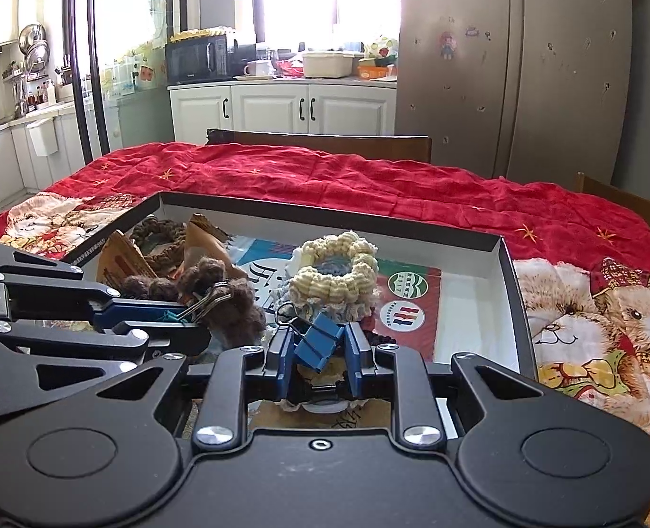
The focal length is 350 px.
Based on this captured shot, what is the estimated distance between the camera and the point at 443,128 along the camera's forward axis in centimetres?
116.8

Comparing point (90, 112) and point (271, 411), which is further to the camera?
point (90, 112)

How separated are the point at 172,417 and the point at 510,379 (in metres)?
0.079

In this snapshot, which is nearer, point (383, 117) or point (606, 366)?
point (606, 366)

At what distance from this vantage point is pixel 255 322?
201mm

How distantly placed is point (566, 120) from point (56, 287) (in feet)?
4.620

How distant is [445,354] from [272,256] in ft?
0.509

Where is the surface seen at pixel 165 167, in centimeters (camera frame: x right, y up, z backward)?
(-24.1, 14.4, -48.2)

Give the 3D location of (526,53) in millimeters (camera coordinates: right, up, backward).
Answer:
(702, 713, -914)

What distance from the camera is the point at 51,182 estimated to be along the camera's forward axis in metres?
2.311

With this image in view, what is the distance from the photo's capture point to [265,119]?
1726mm

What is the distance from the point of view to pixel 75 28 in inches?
43.65

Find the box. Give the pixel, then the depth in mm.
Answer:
[509,274], 216 mm

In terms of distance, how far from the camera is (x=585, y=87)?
888 mm

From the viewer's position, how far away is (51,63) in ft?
7.780

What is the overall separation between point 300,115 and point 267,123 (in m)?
0.191

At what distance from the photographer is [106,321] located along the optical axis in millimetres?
147

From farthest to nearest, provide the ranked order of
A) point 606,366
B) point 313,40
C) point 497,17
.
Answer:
point 313,40, point 497,17, point 606,366

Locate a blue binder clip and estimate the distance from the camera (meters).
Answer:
(317,340), 0.135 meters
